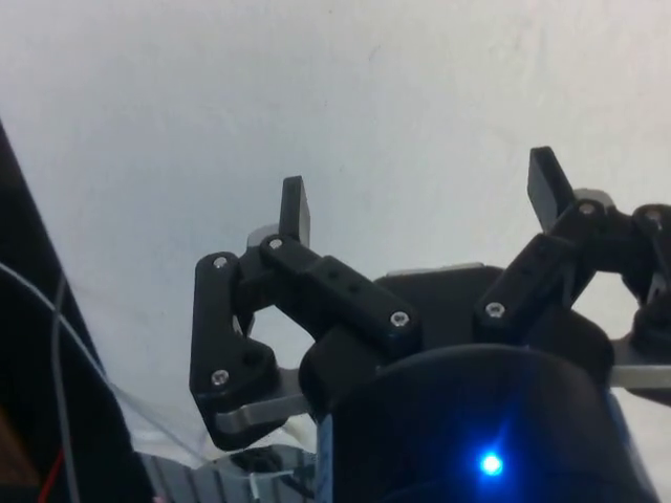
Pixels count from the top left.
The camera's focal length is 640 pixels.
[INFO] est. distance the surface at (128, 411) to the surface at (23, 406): 20.5 centimetres
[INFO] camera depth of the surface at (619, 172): 50.3 centimetres
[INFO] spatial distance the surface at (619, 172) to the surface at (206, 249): 36.3 centimetres
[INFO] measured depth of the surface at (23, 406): 89.9 centimetres
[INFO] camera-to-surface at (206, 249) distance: 60.1 centimetres
